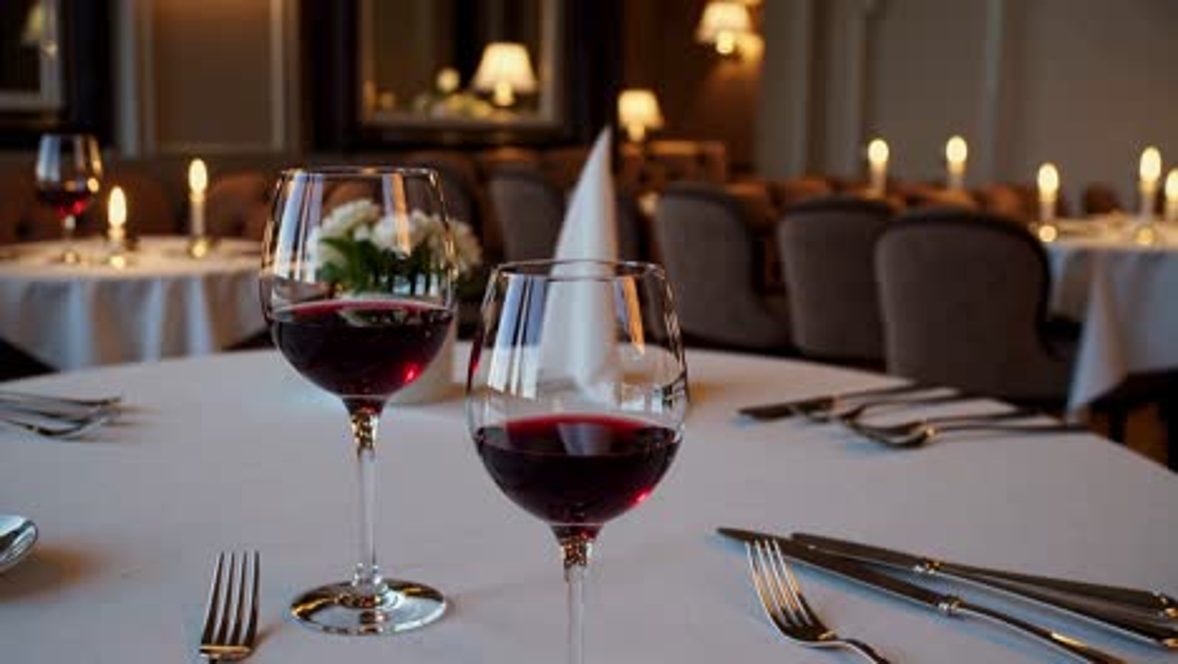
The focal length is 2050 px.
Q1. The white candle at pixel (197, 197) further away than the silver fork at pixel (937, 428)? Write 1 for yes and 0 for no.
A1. 1

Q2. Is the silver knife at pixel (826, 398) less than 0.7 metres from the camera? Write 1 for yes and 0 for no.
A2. 0

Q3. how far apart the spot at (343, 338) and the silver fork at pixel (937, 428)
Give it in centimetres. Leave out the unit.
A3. 53.9

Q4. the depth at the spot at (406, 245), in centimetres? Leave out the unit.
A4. 119.6

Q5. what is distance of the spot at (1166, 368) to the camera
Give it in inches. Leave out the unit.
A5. 157.7

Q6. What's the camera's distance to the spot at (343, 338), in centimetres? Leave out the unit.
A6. 118.1

